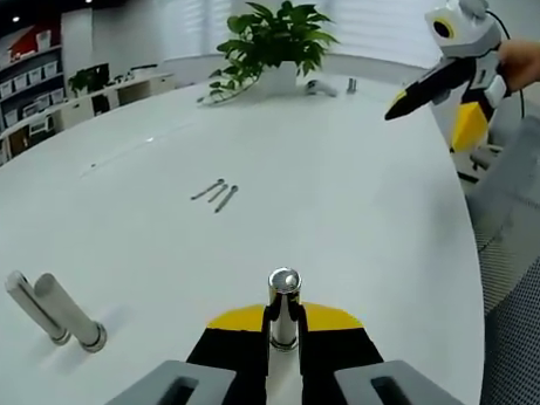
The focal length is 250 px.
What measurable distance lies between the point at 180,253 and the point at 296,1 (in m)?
2.803

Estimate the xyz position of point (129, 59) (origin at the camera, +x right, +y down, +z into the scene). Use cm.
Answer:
(-282.0, -280.1, 372.6)

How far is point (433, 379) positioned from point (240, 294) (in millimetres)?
154

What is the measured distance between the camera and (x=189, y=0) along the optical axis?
255.3 cm

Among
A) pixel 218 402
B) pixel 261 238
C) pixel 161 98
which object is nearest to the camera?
pixel 218 402

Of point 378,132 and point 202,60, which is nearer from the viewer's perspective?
point 378,132

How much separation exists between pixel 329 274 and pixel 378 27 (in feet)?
8.139

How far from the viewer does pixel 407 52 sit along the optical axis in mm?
1714

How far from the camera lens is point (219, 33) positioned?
261.1 centimetres

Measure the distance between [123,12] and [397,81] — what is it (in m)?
5.224

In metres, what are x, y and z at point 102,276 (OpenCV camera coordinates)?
(-0.152, 0.068, 0.180)

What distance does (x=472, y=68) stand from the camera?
174 millimetres

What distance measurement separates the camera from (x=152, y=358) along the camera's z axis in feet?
0.416

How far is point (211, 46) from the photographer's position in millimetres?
2760

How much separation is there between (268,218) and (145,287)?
0.137 m

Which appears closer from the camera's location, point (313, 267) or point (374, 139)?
point (313, 267)

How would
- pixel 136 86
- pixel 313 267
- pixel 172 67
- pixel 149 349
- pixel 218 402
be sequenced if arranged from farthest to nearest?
pixel 172 67, pixel 136 86, pixel 313 267, pixel 149 349, pixel 218 402

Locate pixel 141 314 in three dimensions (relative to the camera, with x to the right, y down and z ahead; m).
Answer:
(-0.097, 0.084, 0.155)

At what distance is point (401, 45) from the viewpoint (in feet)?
5.601

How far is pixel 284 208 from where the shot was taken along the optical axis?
26.5 cm

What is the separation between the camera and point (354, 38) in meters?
1.905

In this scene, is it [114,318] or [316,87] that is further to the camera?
[316,87]

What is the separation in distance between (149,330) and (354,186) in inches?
10.74
